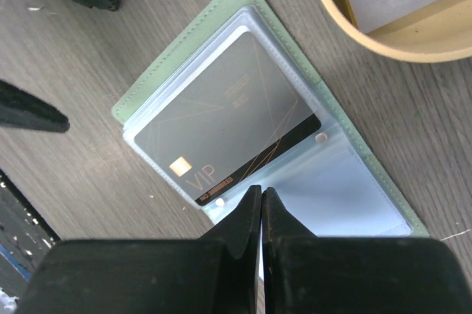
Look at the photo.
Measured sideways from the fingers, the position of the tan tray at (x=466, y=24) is 7.8 cm to the right.
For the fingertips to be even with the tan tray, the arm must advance 2.4 cm.
